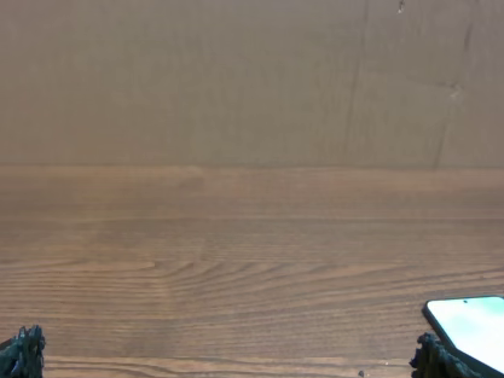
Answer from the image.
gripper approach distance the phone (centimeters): 17.5
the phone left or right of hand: right
